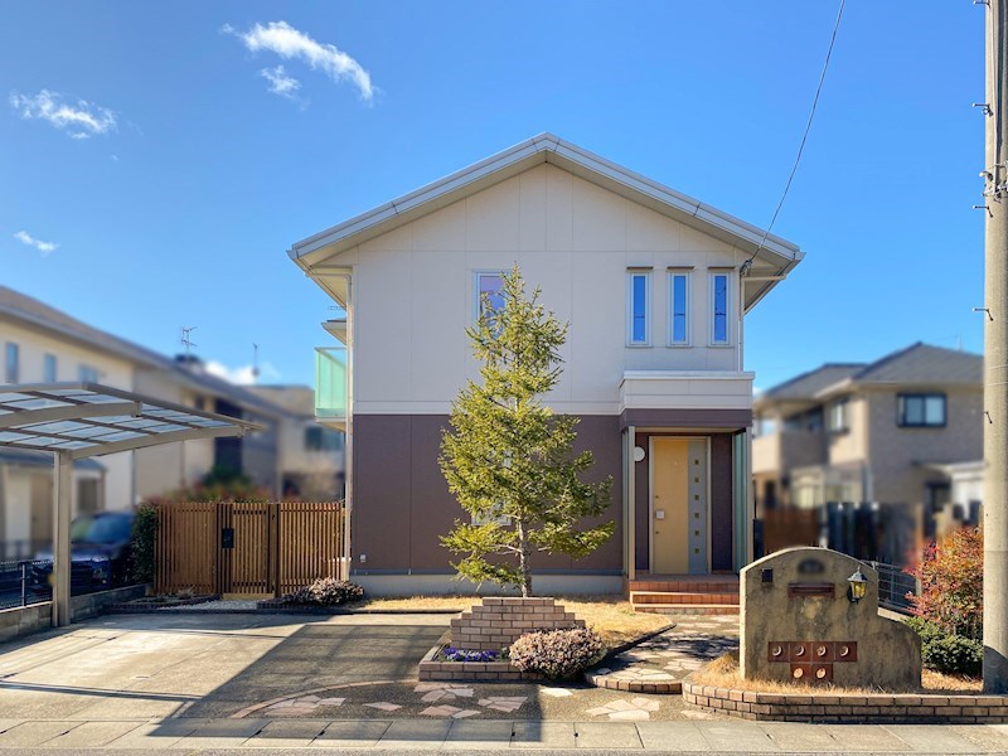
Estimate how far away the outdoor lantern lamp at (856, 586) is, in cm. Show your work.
Endpoints: (856, 569), (857, 603)
Actual size ≈ 36.3 cm
Size in pixels = √((857 - 856)² + (603 - 569)²) = 34 px
Focal length ≈ 800 px
Depth = focal length × actual size / size in pixels = 800 × 36.3 / 34 = 854.1 cm
